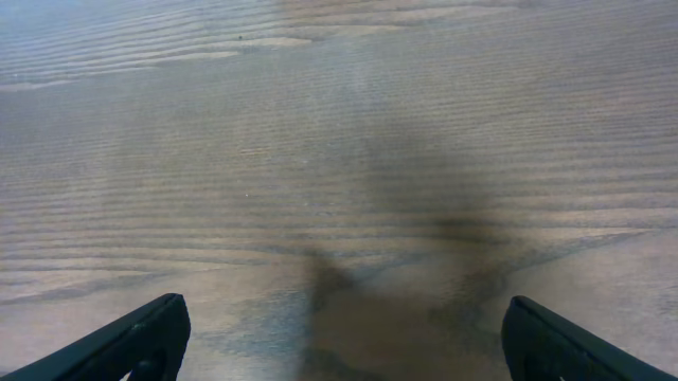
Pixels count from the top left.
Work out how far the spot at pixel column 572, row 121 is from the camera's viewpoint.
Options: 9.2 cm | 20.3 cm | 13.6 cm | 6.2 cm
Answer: 20.3 cm
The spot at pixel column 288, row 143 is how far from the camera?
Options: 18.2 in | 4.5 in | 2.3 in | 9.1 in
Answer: 9.1 in
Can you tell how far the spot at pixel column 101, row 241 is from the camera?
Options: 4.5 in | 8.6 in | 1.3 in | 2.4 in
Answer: 8.6 in
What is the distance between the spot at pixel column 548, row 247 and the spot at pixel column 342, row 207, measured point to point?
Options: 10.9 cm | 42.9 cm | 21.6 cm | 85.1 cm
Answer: 10.9 cm
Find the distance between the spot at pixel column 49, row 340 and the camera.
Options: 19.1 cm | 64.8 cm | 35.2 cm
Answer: 19.1 cm
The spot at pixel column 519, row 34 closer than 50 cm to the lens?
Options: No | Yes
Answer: Yes
